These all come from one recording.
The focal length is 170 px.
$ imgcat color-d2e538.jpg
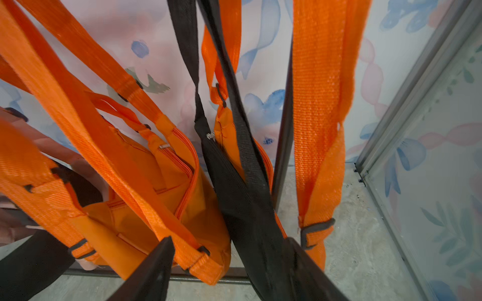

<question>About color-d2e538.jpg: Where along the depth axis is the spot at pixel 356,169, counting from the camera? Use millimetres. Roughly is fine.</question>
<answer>Approx. 459 millimeters.</answer>
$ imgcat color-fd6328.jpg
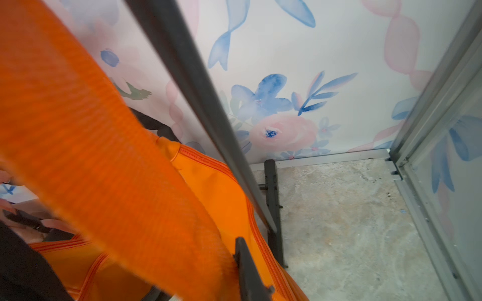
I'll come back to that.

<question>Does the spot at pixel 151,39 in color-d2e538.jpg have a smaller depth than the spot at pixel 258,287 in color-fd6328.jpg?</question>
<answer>Nope.</answer>
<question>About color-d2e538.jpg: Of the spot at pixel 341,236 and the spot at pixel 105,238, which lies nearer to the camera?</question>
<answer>The spot at pixel 105,238.</answer>
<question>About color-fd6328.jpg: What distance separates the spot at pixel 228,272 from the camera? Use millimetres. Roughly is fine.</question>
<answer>Approx. 76 millimeters.</answer>
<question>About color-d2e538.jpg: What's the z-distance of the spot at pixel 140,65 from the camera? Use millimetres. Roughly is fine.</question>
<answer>Approx. 321 millimeters.</answer>
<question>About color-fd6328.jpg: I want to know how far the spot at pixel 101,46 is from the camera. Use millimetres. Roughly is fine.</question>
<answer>Approx. 267 millimeters.</answer>
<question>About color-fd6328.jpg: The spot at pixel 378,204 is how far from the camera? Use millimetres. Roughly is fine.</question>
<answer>Approx. 315 millimeters.</answer>
